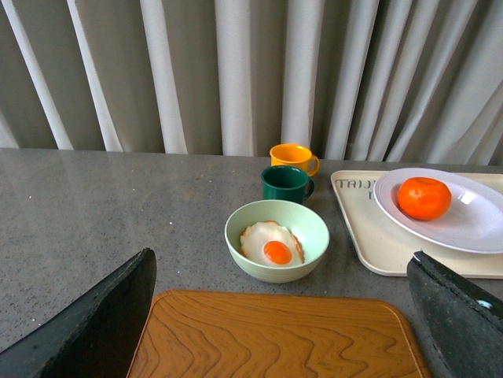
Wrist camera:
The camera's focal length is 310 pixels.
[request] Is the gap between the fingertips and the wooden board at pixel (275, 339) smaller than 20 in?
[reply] yes
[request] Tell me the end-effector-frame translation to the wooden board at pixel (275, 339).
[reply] right 0.6 in, down 8.6 in, forward 4.9 in
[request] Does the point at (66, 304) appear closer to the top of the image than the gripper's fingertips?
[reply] no
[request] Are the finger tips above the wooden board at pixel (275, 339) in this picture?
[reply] yes
